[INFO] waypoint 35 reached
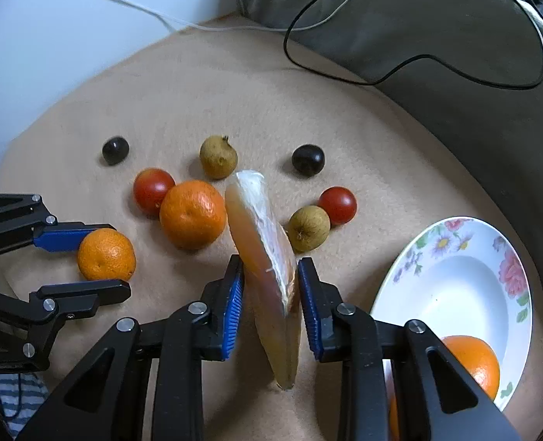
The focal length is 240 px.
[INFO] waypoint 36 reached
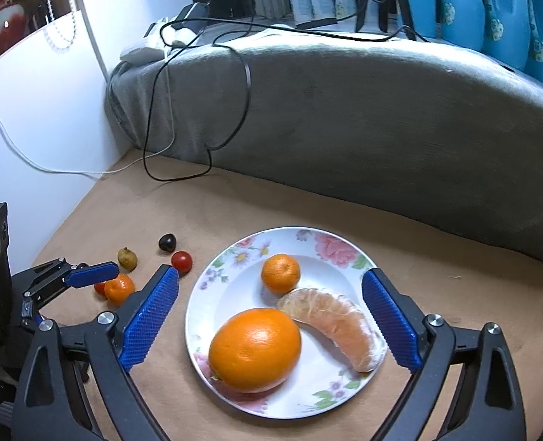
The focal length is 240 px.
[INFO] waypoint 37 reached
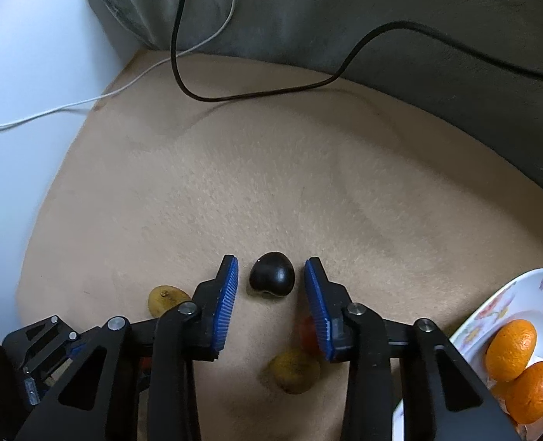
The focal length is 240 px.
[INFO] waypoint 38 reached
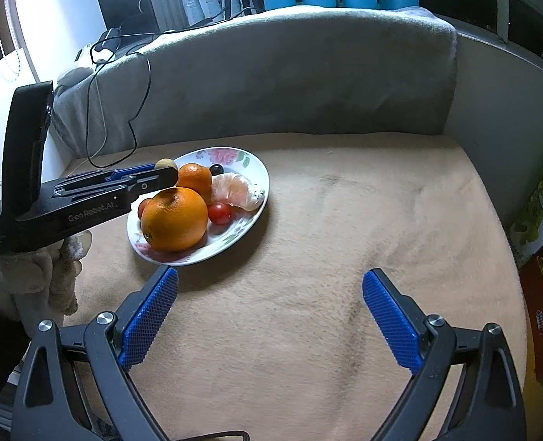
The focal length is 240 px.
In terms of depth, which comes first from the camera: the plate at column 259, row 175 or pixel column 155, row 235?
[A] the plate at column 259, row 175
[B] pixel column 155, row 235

B

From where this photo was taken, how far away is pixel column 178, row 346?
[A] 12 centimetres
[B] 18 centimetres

B

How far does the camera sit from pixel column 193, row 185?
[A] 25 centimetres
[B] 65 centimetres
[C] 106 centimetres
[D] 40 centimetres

A

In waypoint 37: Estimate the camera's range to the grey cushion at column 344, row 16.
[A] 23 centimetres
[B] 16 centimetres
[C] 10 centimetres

C

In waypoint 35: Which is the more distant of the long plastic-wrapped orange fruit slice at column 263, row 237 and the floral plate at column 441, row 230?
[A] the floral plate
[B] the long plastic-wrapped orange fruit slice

A

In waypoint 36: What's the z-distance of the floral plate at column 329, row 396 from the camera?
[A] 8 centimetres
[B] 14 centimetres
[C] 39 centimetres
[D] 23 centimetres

B

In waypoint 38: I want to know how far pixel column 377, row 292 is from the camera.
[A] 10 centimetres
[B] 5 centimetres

A

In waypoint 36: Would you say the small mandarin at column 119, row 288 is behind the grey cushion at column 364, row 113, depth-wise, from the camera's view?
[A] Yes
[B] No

A

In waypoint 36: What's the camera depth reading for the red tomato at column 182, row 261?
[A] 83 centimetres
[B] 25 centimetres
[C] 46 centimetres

B

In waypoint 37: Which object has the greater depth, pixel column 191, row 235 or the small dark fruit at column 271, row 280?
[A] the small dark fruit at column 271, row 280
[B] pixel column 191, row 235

B

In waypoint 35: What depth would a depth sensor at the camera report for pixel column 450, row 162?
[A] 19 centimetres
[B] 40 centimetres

A

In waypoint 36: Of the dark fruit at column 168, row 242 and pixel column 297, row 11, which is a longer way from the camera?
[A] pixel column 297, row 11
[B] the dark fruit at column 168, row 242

A

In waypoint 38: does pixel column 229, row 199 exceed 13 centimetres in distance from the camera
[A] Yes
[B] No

A

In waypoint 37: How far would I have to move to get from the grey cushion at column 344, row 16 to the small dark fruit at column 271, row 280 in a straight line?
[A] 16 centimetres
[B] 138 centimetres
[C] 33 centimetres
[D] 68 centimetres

A

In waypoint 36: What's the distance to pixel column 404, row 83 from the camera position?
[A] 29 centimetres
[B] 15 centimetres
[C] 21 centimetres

B

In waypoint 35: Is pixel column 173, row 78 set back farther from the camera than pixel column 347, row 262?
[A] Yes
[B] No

A

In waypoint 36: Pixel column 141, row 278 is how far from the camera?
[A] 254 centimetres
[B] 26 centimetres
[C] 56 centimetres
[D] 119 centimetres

B

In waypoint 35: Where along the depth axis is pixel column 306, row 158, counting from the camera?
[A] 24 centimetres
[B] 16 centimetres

B

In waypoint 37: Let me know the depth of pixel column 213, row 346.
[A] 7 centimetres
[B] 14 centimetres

A

